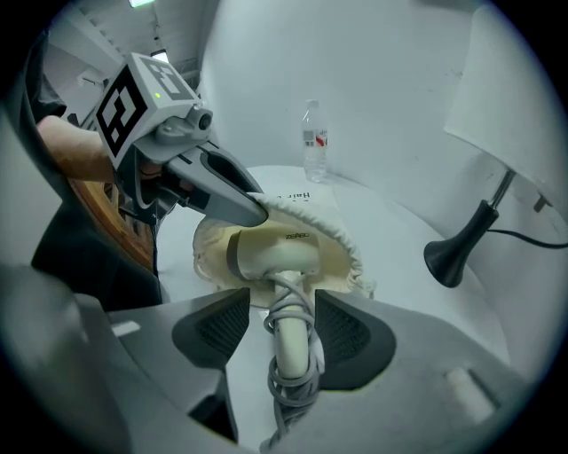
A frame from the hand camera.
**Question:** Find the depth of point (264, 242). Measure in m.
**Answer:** around 0.163 m

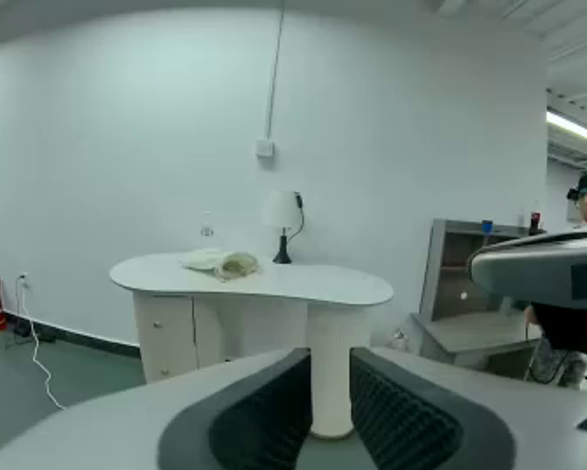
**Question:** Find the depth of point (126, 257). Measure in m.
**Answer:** around 1.493 m

